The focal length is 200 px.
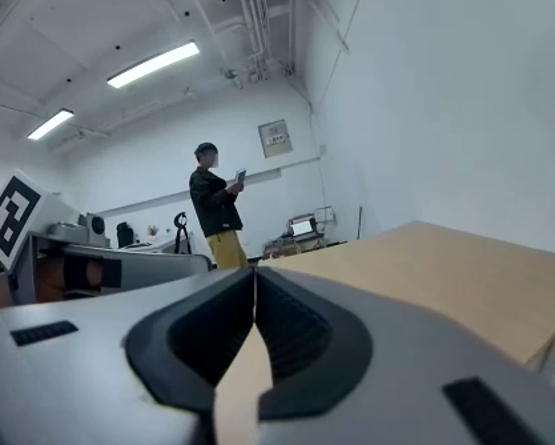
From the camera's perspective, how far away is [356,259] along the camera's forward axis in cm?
97.0

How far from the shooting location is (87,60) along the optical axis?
4.643ft

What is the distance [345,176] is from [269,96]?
1.883m

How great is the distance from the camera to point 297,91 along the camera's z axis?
2857 mm

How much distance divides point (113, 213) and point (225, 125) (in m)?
3.093

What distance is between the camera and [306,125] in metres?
2.971

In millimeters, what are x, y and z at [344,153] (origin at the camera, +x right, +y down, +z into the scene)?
(776, -753, 2156)

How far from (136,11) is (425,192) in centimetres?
323.2

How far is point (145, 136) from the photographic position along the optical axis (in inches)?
121.29

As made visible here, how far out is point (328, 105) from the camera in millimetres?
2106

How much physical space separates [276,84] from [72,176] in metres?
5.163

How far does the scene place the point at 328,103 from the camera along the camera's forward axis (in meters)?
2.073

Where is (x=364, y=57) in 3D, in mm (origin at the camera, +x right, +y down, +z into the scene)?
(635, -1075, 1028)

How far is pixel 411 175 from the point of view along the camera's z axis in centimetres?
110.9

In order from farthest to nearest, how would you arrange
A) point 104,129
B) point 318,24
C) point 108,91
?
point 104,129, point 108,91, point 318,24

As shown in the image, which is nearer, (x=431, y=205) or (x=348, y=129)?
(x=431, y=205)

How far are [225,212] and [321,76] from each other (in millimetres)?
1881

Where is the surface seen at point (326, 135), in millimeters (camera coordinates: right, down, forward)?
(702, -1167, 2547)

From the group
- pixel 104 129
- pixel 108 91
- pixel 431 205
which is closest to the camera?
pixel 431 205

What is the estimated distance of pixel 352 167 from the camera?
2.047 meters

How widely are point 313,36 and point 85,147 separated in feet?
16.708

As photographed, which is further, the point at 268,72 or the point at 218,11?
the point at 268,72
